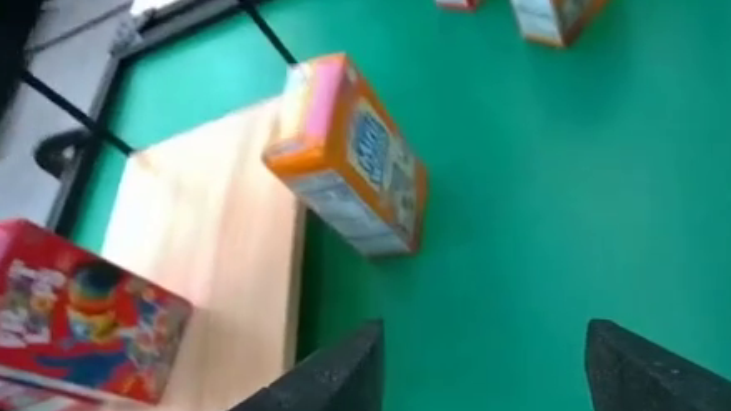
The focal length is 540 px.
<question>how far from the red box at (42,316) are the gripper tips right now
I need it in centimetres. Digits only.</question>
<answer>28.9</answer>
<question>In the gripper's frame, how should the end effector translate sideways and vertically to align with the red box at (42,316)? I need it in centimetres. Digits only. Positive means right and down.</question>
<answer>[-22.6, 7.9]</answer>
